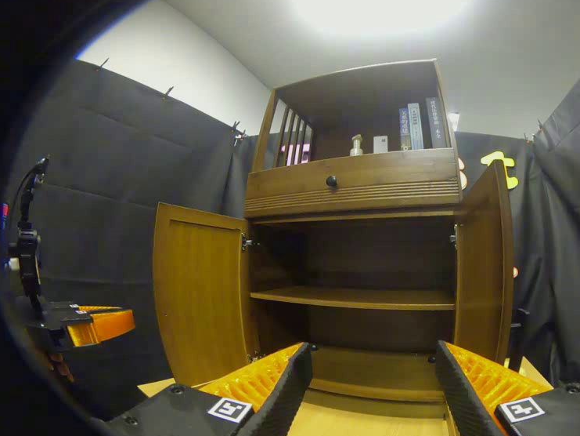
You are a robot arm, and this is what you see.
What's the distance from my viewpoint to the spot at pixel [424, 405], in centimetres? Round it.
45
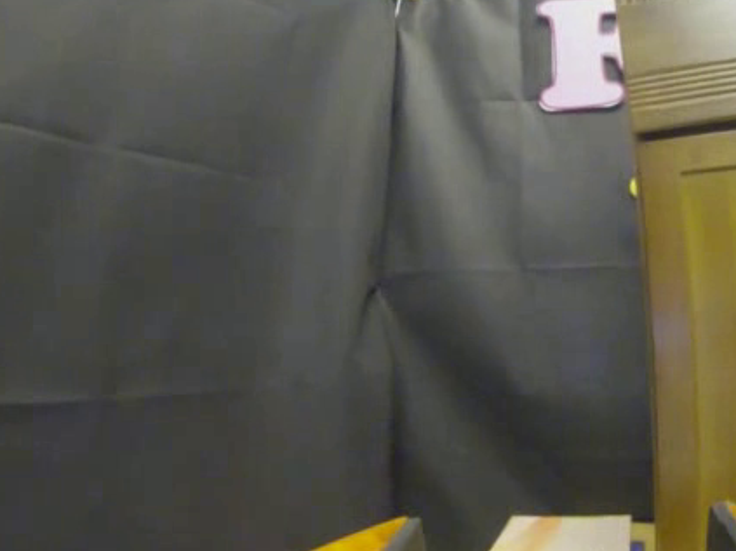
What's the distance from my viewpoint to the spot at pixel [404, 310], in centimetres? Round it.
76
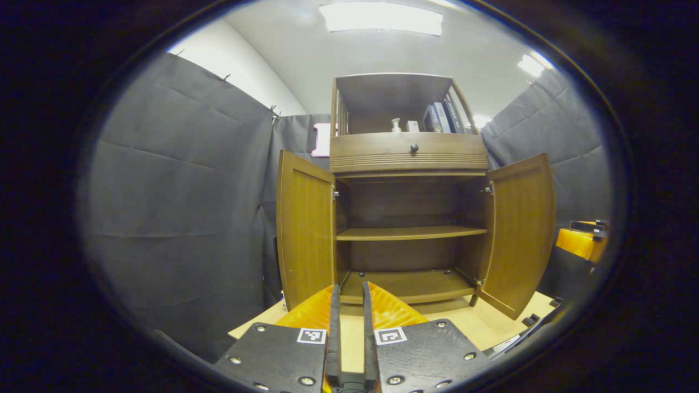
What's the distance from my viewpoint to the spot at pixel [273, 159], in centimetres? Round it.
130
